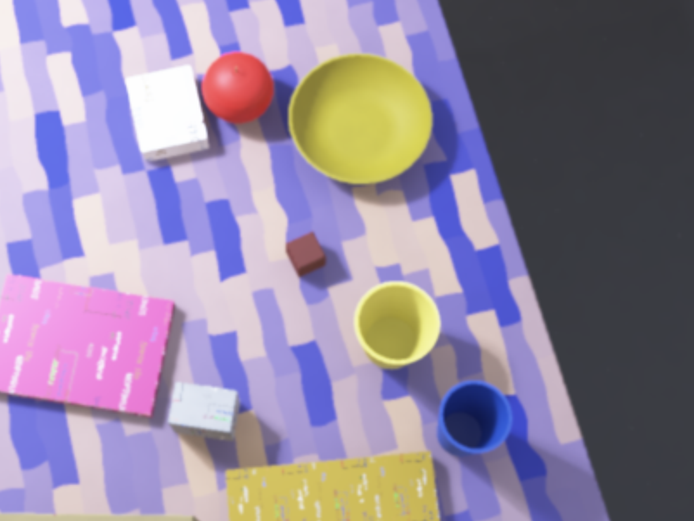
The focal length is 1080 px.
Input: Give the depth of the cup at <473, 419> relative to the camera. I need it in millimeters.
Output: About 1101 mm from the camera.
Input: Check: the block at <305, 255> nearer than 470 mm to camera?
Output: No
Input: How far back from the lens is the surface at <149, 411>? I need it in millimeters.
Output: Approximately 1072 mm.
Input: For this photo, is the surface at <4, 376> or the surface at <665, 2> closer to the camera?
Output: The surface at <4, 376> is closest.
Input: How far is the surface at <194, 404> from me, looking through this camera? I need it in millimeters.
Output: About 1038 mm.
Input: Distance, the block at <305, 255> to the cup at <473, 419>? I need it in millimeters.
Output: Best guess: 241 mm.
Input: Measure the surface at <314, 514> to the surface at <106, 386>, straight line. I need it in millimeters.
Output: It comes to 245 mm.
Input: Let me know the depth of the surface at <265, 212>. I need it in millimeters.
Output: 1165 mm from the camera.
